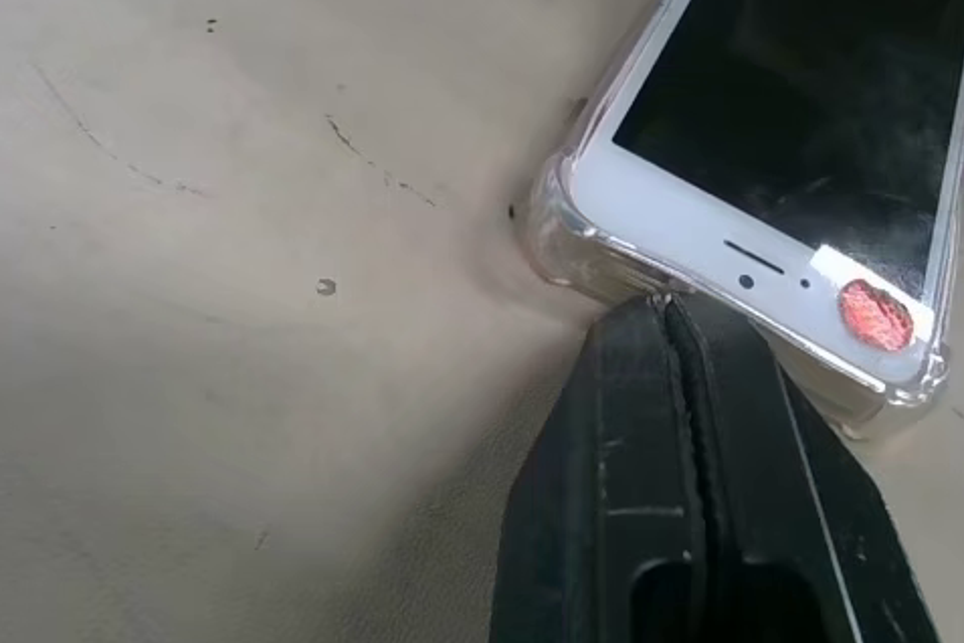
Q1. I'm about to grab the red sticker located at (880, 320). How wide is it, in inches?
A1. Something like 0.4 in.

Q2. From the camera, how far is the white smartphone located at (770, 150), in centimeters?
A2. The white smartphone located at (770, 150) sits about 11.7 cm away.

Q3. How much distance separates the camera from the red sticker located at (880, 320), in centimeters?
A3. 10.8 cm.

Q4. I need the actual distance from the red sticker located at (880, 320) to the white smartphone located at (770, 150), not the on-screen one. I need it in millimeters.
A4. Roughly 29 mm in a straight line.

